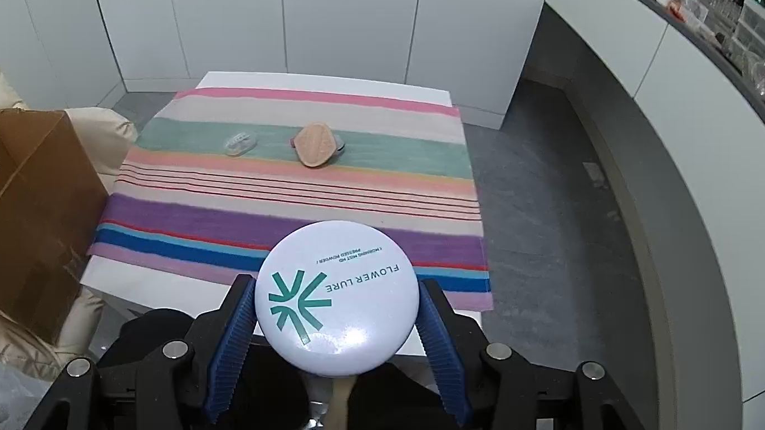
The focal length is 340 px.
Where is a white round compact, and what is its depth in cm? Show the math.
Location: (336, 295)
Edges: (255, 298), (418, 298)
Size in the image = 418 − 255 = 163 px
Actual size ≈ 5.5 cm
Distance from the camera = focal length × actual size / size in the image = 340 × 5.5 / 163 = 11.5 cm
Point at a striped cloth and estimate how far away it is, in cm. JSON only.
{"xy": [190, 209], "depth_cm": 47.6}
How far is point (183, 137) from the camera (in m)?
0.576
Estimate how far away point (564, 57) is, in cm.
148.3
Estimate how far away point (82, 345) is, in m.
0.397
